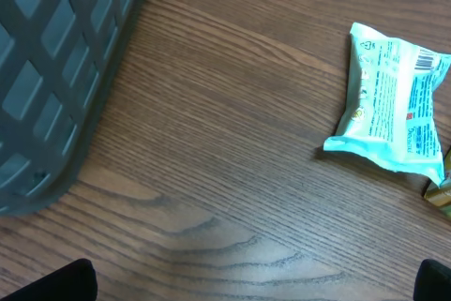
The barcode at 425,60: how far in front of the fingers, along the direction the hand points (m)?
0.184 m.
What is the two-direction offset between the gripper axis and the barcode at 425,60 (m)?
0.139 m to the right, 0.044 m up.
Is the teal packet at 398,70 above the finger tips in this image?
Yes.
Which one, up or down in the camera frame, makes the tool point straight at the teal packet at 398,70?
Up.
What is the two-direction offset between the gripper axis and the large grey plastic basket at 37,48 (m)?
0.086 m to the left, 0.063 m up.
